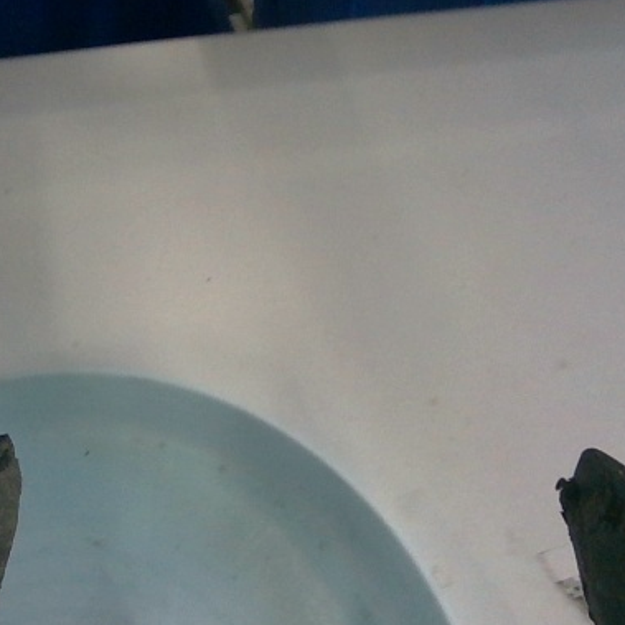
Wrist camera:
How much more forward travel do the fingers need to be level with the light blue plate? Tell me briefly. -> Around 37 millimetres to go.
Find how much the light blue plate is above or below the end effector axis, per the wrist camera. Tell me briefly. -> Estimate: 58 millimetres down.
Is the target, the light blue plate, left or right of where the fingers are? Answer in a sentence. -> The answer is left.
